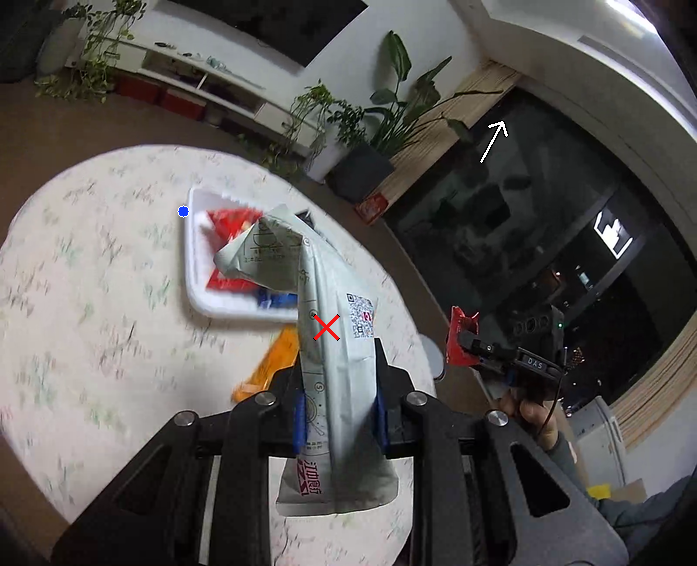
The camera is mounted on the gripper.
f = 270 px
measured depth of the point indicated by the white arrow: 2.53 m
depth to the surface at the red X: 0.09 m
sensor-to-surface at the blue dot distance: 0.32 m
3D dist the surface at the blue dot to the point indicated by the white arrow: 3.70 m
